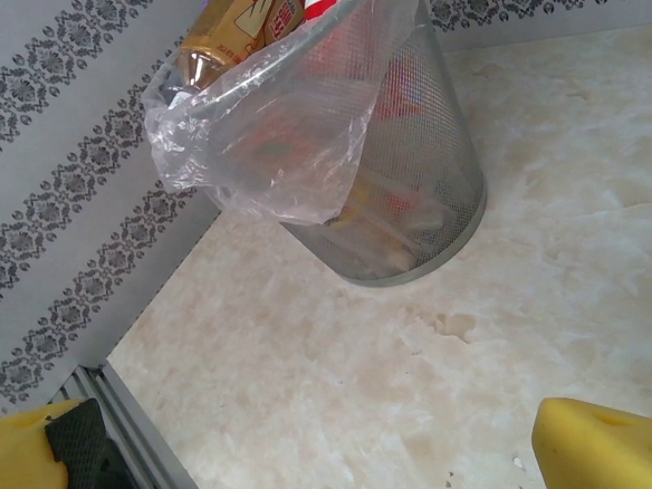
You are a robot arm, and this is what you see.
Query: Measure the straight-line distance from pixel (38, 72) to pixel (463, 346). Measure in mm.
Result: 687 millimeters.
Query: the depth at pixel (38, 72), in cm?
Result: 63.3 centimeters.
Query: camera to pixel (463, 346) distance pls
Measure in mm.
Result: 398 millimeters.
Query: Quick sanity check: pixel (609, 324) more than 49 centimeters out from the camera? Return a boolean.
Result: False
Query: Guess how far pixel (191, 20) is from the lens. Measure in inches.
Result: 30.0 inches.
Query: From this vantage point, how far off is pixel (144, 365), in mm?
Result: 644 millimeters.
